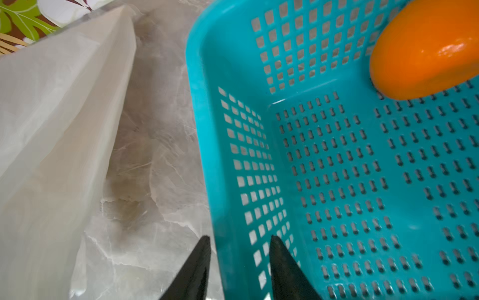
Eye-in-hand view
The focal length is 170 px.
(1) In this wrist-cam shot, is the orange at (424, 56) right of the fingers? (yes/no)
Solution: Yes.
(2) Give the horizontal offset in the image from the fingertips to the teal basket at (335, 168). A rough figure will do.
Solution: Right by 9cm.
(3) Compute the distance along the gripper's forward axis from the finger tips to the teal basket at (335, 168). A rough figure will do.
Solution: 8cm.
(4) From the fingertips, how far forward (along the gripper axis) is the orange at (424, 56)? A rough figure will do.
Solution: 7cm.
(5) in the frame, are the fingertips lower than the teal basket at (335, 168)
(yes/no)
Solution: Yes.
